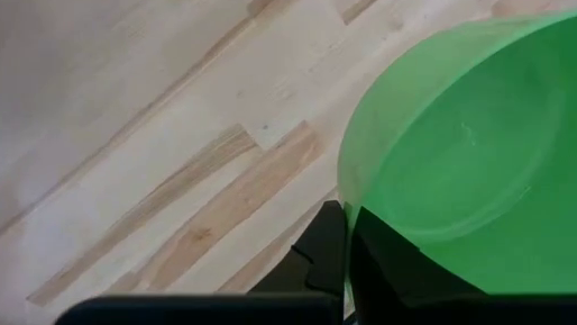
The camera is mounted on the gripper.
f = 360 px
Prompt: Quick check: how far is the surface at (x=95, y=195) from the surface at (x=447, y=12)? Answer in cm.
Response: 38

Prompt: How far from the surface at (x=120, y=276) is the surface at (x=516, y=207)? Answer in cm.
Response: 33

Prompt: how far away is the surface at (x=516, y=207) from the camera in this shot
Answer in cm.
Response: 16

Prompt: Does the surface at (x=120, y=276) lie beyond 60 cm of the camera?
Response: no

